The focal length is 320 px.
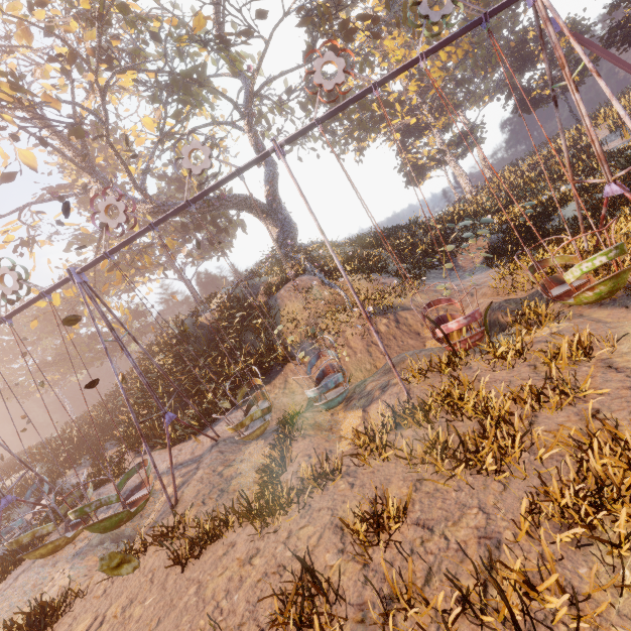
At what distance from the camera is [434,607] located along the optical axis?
2.95 metres

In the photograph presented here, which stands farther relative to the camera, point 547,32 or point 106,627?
point 547,32

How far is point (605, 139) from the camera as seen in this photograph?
23310mm

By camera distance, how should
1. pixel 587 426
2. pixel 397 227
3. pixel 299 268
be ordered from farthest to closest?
pixel 397 227 → pixel 299 268 → pixel 587 426

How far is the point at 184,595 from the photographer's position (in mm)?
4679

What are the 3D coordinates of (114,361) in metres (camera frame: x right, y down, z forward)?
(-29.70, 6.77, 47.30)

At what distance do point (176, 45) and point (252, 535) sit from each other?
73.3 ft

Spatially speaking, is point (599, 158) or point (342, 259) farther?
point (342, 259)

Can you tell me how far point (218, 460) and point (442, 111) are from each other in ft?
145

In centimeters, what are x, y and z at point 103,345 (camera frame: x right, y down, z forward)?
(-523, 73, 789)

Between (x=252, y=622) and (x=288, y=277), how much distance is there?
49.6ft

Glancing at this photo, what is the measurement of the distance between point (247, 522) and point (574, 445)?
16.8ft

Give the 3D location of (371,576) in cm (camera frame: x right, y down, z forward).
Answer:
(61, 287, 353)

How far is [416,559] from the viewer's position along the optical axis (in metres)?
3.45

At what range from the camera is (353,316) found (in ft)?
41.6

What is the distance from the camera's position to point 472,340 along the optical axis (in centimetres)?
688

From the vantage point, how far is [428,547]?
3.51 m

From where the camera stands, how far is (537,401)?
14.8 feet

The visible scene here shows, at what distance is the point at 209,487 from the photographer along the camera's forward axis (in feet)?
25.7

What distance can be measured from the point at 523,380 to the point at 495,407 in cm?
107

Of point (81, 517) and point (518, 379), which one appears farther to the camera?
point (81, 517)

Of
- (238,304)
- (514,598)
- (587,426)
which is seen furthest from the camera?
(238,304)

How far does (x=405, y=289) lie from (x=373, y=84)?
7930 mm
